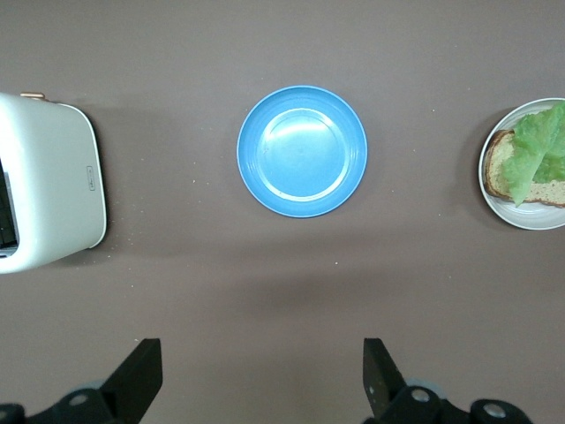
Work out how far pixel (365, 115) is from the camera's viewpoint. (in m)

Close to 0.536 m.

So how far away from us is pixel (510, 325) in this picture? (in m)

Around 0.583 m.

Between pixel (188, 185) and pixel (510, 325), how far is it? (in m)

Straight line: 0.596 m.

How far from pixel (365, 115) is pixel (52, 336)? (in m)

Looks like 0.669 m.

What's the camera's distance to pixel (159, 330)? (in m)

It's about 0.604 m away.

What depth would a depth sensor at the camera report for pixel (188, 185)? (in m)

About 0.561 m from the camera.

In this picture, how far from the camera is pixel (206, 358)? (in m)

Estimated at 0.610 m.

